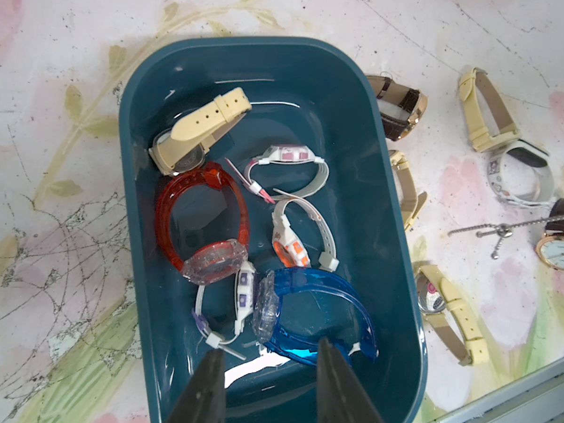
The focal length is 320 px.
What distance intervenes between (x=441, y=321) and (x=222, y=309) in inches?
7.22

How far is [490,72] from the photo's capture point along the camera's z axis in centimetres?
33.6

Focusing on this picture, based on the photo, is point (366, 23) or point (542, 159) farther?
point (542, 159)

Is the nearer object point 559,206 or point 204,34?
point 204,34

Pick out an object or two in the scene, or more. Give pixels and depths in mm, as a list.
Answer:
- storage box (364,215): 240 mm

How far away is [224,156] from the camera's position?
0.804 feet

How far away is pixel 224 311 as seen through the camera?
236mm

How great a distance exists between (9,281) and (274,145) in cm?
19.5

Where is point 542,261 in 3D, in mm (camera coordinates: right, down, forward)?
(259, 46, 329)

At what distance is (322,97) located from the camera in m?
0.248

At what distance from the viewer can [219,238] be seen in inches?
9.43

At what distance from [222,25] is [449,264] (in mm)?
283

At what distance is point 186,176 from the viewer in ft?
0.729

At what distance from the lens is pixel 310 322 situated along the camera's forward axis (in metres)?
0.254

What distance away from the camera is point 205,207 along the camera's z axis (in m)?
0.238

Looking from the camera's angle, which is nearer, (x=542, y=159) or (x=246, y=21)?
(x=246, y=21)

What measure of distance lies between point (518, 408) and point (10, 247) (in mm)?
429

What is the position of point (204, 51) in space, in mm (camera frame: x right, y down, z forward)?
(-48, -93, 188)
